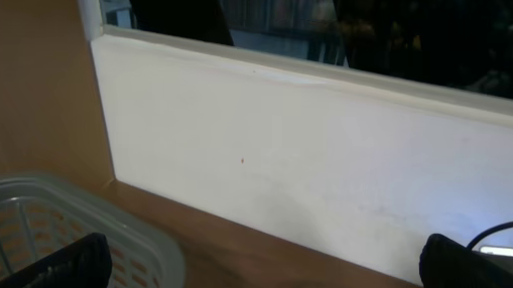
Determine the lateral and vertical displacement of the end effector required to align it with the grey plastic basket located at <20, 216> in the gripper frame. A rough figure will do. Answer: 31 cm to the left, 20 cm down
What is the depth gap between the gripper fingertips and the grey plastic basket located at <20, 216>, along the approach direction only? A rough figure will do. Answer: 25 cm
